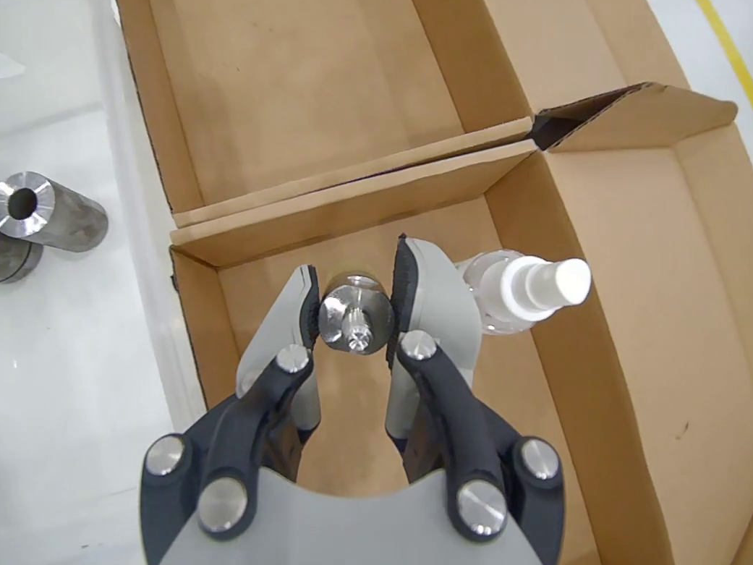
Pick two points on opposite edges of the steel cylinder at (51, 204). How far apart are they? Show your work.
Real span ≈ 3.7 cm
Opposite edges: (42, 244), (57, 182)
Apparent span = √((57 − 42)² + (244 − 182)²) = 64 px
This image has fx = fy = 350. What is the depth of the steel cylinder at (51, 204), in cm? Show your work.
Distance = focal length × real span / apparent span = 350 × 3.7 / 64 = 20.2 cm
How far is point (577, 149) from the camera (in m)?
0.212
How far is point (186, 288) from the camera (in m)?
0.175
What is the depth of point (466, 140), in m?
0.196
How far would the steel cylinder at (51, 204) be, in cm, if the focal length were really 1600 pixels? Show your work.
Distance = focal length × real span / apparent span = 1600 × 3.7 / 64 = 92.5 cm
